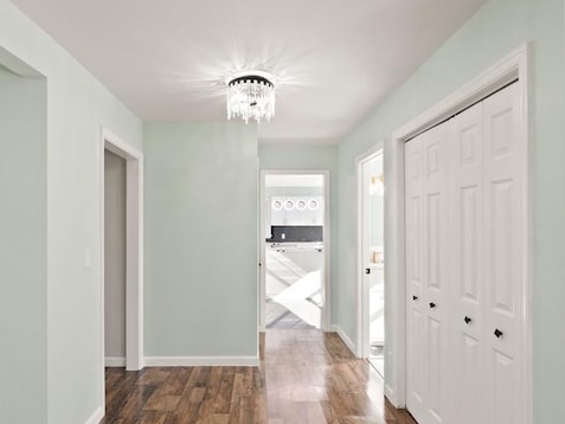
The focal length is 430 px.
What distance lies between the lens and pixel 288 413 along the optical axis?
3.18 meters

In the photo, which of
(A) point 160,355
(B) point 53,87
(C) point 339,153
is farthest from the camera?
(C) point 339,153

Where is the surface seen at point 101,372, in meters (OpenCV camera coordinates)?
(-1.35, 1.20, 3.08)

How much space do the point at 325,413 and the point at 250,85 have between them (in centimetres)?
244

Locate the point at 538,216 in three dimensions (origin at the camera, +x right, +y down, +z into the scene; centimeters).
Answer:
(101, 2, 176)

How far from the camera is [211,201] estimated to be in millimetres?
4372

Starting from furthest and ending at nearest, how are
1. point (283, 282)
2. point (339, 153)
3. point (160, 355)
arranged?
point (283, 282) > point (339, 153) > point (160, 355)

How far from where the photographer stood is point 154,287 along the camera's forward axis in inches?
169

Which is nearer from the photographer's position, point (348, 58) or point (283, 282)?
point (348, 58)

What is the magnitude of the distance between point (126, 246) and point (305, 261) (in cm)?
445

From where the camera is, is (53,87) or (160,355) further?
(160,355)

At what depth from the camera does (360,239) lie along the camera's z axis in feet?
15.8

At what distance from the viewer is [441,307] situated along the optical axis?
2698mm

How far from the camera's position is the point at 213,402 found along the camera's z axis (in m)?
3.39

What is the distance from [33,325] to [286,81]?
7.51ft

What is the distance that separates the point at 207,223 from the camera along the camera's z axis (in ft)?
14.3

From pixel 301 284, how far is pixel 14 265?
5684 mm

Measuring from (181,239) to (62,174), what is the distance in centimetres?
196

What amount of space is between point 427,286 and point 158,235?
2657 mm

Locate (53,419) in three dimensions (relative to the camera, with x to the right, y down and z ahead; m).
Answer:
(-1.29, 1.17, 2.30)

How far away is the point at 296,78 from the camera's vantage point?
3.13 meters

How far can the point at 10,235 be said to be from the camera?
7.38 ft

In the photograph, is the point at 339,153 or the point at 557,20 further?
the point at 339,153
